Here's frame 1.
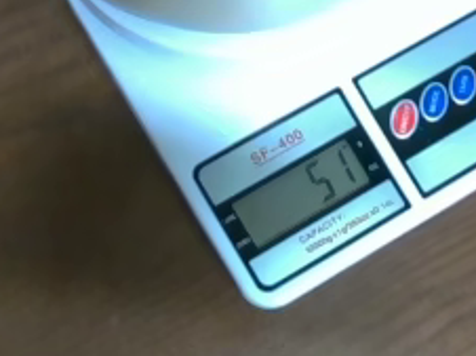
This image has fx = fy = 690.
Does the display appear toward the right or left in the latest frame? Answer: right
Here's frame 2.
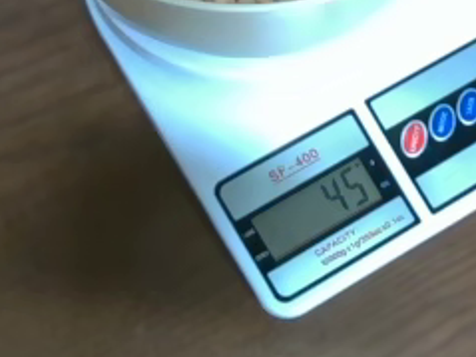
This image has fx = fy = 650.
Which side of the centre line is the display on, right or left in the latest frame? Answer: right
